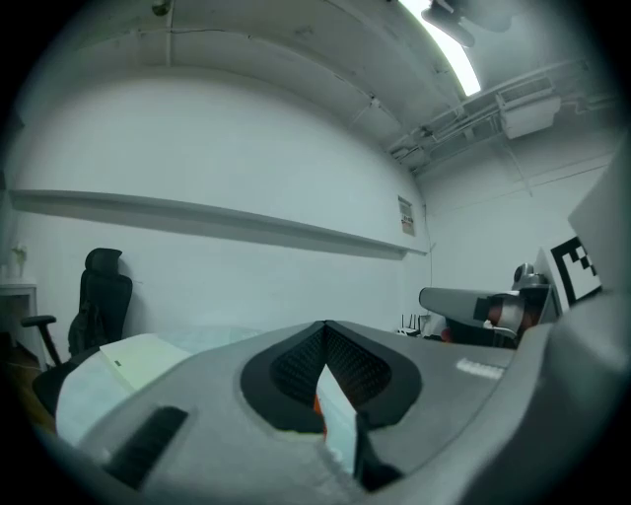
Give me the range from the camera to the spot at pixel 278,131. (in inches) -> Looks like 41.0 in.
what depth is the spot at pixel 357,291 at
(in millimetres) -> The depth is 1432 mm.
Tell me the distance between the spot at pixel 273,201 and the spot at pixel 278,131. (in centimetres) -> About 68.2 cm apart.
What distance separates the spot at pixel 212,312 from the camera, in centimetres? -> Depth: 79.0 cm.
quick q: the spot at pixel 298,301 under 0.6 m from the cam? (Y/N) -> N.
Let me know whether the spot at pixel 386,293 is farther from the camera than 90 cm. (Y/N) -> Y.
